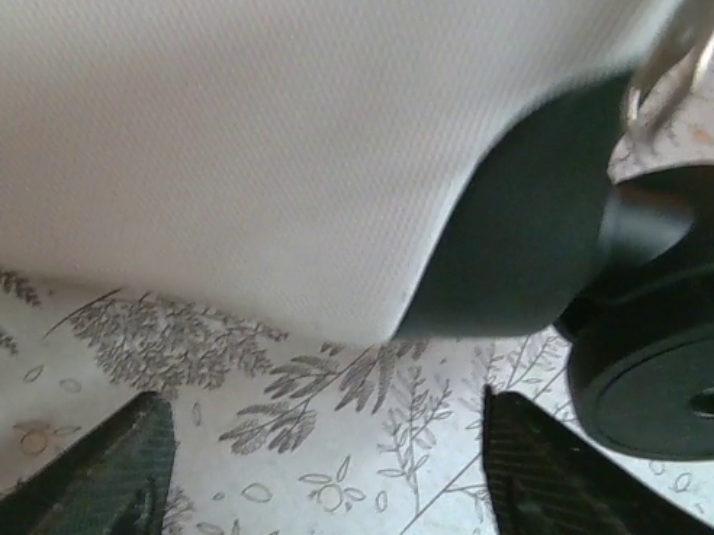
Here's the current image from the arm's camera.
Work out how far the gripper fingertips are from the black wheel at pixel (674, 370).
~7.0cm
